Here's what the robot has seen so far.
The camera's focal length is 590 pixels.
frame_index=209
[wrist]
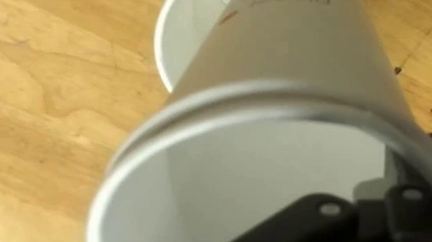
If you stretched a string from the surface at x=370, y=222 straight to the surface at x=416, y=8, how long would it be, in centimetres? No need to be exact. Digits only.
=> 26
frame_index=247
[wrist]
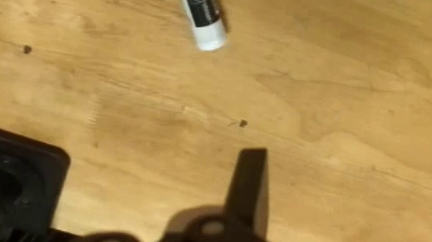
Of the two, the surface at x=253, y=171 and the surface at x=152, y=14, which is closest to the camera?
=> surface at x=253, y=171
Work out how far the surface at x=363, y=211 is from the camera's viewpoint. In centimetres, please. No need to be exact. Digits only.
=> 43
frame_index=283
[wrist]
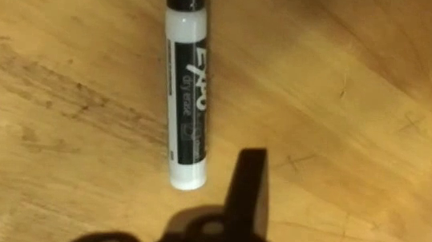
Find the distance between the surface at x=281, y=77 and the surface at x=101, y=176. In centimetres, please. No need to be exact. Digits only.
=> 10
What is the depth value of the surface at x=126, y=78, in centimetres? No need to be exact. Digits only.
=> 27
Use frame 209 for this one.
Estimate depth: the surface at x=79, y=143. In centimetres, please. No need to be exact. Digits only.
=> 43
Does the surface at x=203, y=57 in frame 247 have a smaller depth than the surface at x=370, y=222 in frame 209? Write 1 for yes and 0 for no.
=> 0
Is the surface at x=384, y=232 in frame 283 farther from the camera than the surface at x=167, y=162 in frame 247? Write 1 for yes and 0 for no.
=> 0
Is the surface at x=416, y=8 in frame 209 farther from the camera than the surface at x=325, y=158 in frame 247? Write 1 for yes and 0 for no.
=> 0
